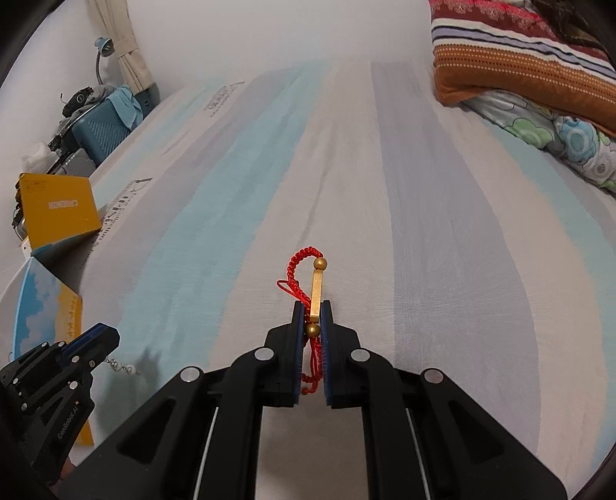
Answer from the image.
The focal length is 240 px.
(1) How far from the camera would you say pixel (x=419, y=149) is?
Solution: 345 mm.
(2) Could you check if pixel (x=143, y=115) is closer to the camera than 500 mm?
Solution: No.
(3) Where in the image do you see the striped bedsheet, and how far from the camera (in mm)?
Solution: (x=424, y=231), 233 mm
